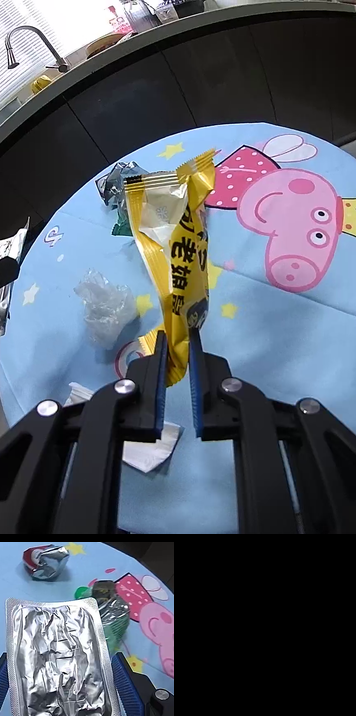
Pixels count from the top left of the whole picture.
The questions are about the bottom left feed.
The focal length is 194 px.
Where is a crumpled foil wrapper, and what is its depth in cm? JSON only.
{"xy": [45, 564], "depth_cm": 30.6}
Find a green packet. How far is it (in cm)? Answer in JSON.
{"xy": [113, 616], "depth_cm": 25.1}
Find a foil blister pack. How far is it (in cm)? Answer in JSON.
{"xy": [61, 669], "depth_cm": 11.2}
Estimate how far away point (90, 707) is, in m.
0.11
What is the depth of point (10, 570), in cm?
31.5
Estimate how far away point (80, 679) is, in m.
0.11
